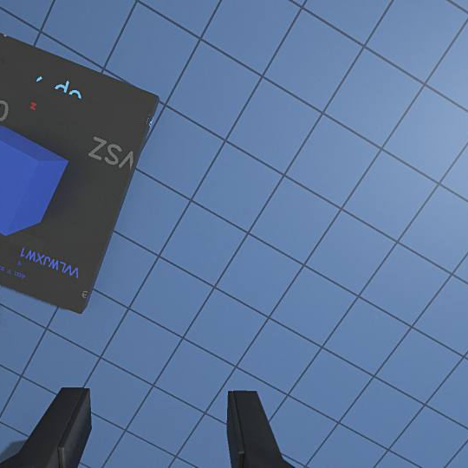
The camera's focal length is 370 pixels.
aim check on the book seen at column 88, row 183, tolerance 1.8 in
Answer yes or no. No.
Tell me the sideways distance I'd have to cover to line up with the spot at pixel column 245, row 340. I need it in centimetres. Right 5.8 cm.
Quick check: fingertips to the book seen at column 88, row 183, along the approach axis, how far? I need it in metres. 0.146 m.
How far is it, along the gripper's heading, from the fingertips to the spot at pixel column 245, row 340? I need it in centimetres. 15.9 cm.
